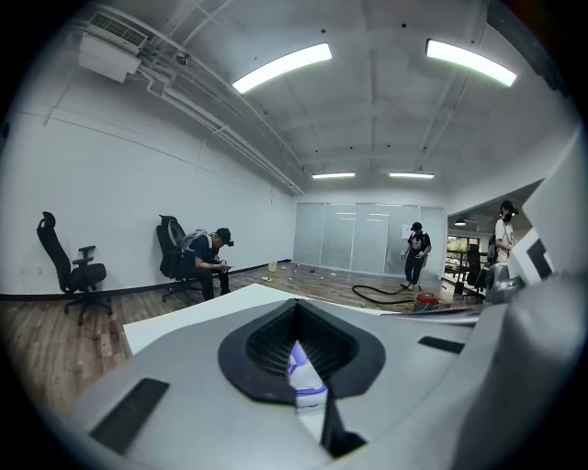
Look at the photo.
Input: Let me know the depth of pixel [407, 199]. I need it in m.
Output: 3.486 m.
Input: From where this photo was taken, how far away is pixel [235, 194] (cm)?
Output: 276.4 cm.
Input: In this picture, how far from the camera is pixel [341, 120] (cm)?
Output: 242.2 cm.
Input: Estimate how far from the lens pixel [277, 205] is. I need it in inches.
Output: 162.1 in.
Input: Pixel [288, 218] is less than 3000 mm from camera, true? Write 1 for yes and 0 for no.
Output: 0
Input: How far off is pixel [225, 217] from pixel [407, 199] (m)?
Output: 4.958 m.
